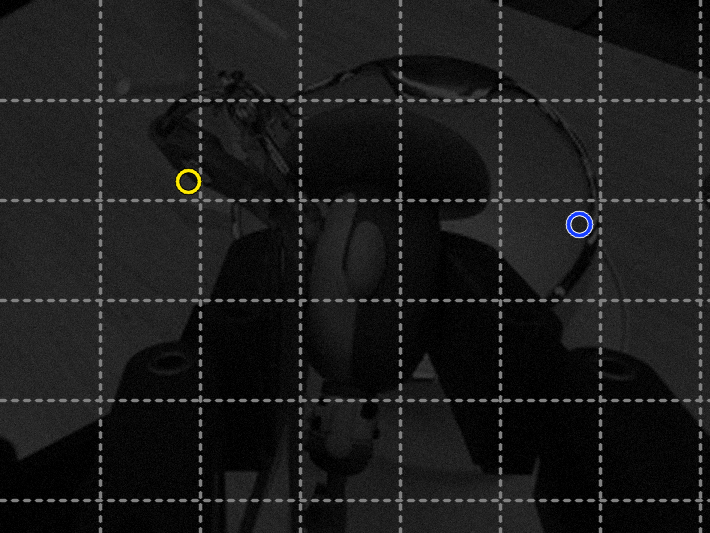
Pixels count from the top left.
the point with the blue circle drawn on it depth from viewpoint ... 0.193 metres.
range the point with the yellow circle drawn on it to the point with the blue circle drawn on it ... 0.215 metres.
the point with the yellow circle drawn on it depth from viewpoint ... 0.315 metres.
